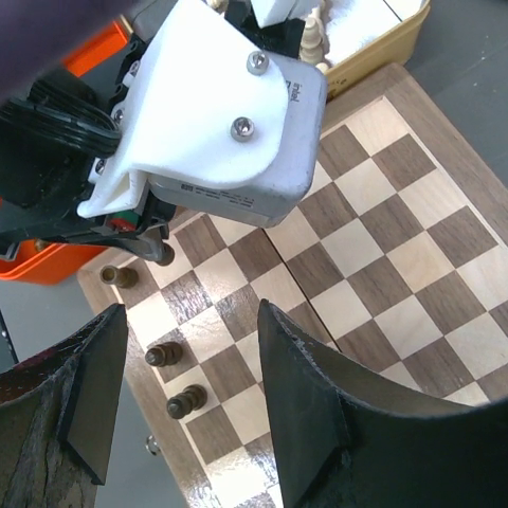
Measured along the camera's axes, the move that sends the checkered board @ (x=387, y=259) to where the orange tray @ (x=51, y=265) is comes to 23.9 centimeters left, 0.4 centimeters down and 4.9 centimeters forward.
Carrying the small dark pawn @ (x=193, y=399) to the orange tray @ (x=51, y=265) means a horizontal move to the left in the frame.
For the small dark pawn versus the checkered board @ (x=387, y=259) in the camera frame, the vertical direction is down.
